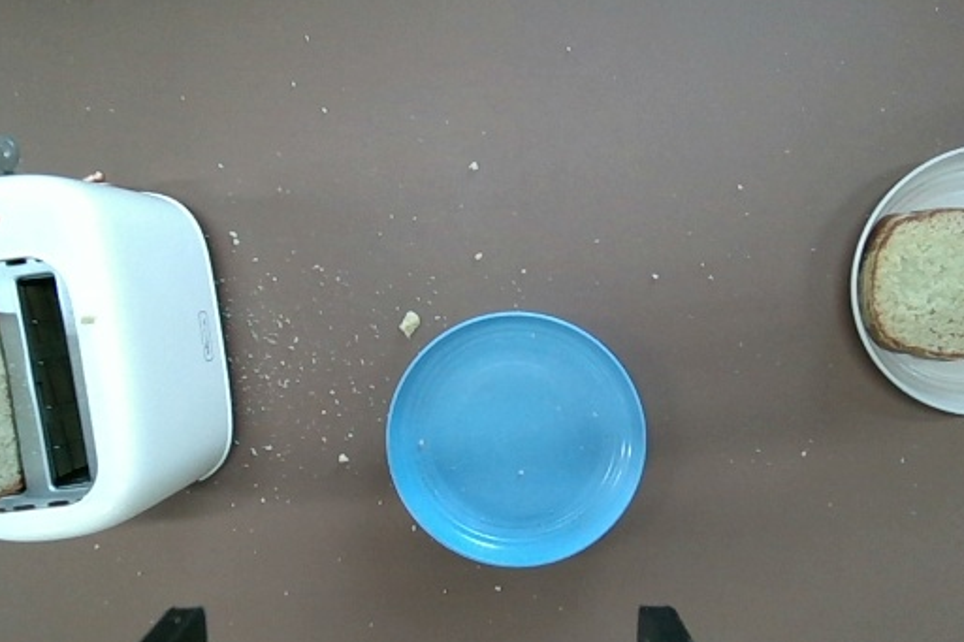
What does the blue plate measure across?
7.7 inches
Please compute the straight-line distance between the toaster at pixel (95, 273) and the blue plate at pixel (516, 418).
12.2 inches
What's the range from the camera to the blue plate?
22.5 inches
